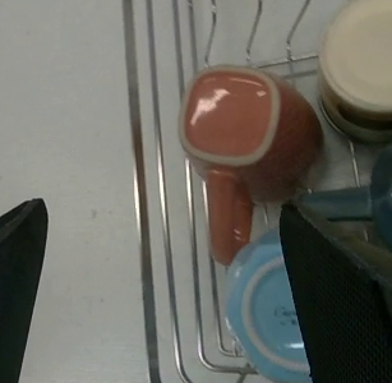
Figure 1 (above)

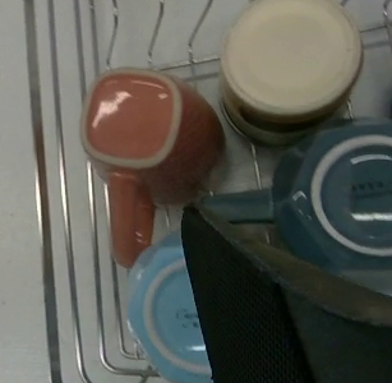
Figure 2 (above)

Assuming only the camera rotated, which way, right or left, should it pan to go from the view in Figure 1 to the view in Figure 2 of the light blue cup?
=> right
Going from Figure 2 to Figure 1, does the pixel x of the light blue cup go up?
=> yes
